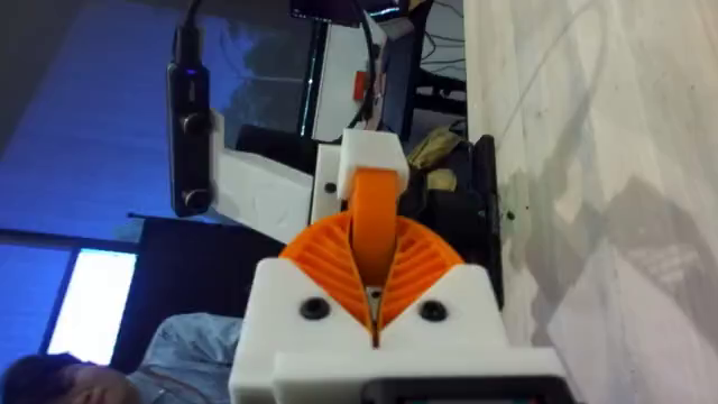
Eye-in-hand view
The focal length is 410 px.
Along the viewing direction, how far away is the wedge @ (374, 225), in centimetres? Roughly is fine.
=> 17cm
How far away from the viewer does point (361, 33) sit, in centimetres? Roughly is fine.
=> 275cm
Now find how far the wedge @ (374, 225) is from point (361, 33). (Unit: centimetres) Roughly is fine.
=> 281cm
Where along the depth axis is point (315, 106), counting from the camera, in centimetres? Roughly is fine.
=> 255cm
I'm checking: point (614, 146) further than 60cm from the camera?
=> no
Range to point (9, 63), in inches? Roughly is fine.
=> 92in
